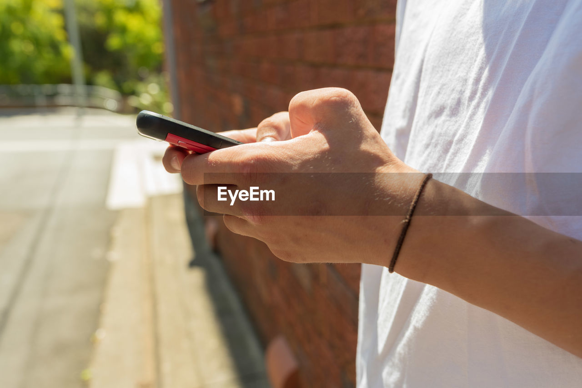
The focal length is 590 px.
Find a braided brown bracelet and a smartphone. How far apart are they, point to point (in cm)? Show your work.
Braided brown bracelet: pixel (408, 223), depth ≈ 33.4 cm
Smartphone: pixel (180, 132), depth ≈ 41.0 cm
Difference in the image plane ≈ 15.5 cm
Depth difference = 41.0 - 33.4 = 7.6 cm
Total distance = √(difference in the image plane² + depth difference²) = √(15.5² + 7.6²) = 17.3 cm
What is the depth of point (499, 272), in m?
0.316
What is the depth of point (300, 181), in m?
0.358
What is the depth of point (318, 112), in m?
0.368
